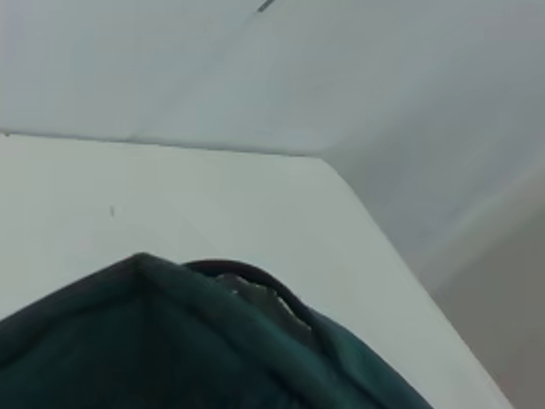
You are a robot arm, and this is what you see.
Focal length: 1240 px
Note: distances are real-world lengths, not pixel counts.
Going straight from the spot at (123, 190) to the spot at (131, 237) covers 1.4 in.
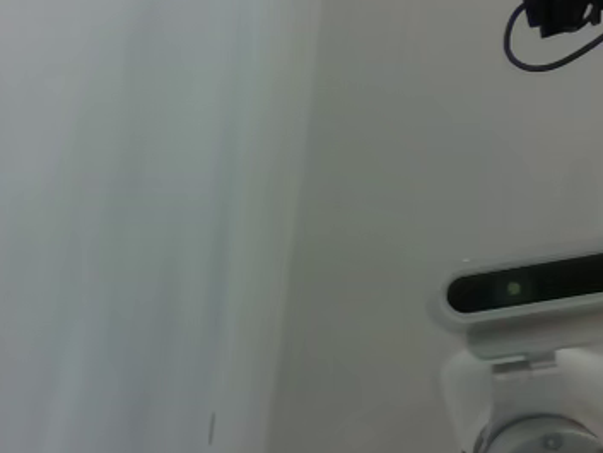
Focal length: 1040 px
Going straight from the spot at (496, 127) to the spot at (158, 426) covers 33.4 in.
